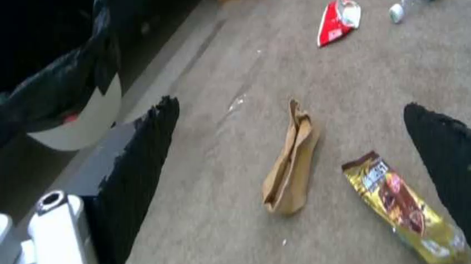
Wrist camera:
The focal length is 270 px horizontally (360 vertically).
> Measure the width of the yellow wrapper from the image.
The yellow wrapper is approximately 6.1 centimetres in width.
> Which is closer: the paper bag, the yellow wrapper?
Of the two, the paper bag and the yellow wrapper, the one nearest the camera is the yellow wrapper.
